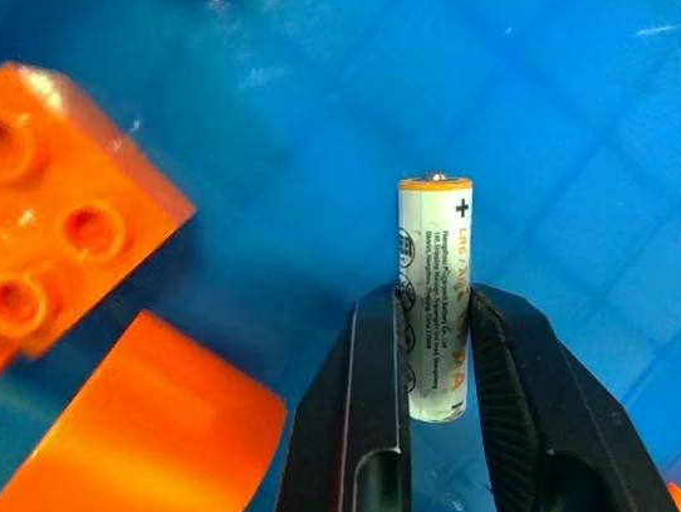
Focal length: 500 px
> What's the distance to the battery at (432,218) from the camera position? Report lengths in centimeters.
Around 9 cm.
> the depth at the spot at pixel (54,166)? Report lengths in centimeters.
Around 7 cm.
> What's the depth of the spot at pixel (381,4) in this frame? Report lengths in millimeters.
Approximately 95 mm.
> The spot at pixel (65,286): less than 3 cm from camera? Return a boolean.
False
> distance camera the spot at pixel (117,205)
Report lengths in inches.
I'd say 3 in.
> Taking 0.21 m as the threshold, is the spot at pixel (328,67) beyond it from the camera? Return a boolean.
False
